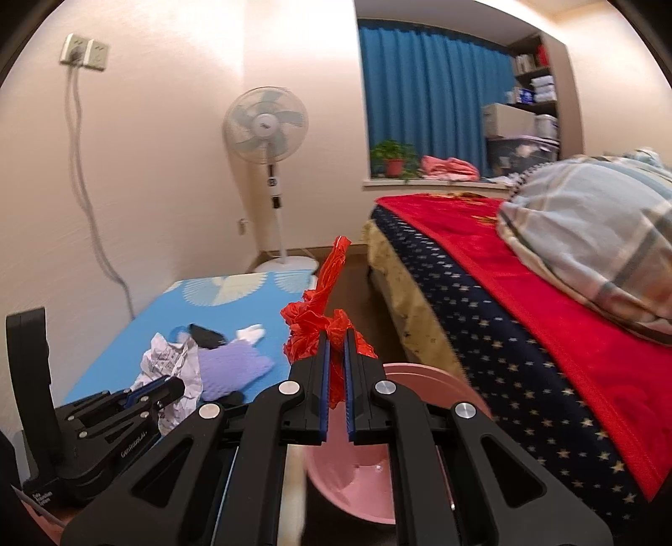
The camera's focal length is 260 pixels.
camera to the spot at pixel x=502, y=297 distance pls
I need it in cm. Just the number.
29.2
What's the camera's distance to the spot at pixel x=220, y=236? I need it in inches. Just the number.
44.4
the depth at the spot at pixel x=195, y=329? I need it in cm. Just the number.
40.9
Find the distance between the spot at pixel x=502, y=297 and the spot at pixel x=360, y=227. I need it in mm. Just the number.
1467
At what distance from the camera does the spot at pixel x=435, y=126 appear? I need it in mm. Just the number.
1941
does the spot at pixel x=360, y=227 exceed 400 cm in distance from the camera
No
